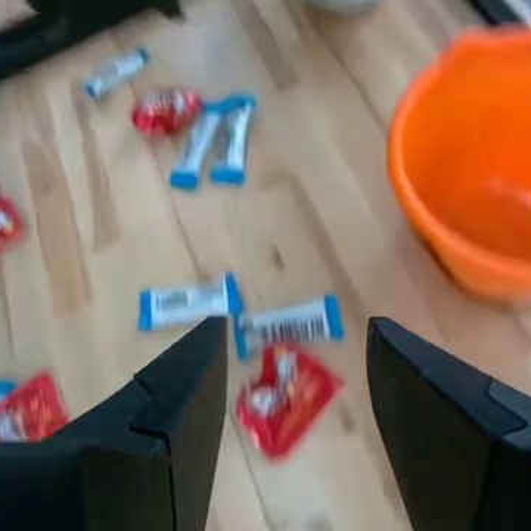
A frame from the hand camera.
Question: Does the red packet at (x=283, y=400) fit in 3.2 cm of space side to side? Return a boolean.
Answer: False

